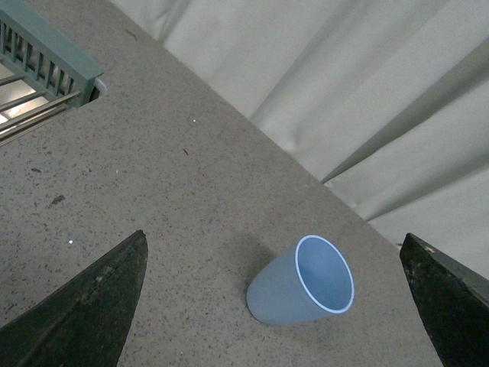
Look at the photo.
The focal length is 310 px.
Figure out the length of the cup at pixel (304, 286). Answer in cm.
roughly 11.4 centimeters
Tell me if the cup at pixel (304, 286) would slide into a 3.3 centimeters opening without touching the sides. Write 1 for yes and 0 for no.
0
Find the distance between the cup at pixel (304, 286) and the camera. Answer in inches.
roughly 10.8 inches
